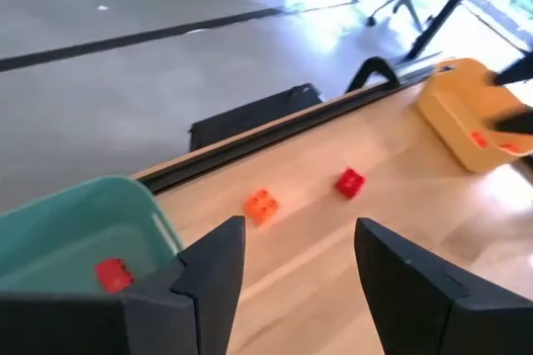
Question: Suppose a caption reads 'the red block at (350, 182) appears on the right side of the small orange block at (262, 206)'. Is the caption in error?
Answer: No.

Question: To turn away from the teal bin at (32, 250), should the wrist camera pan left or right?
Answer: Right.

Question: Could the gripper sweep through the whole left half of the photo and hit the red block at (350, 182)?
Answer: No.

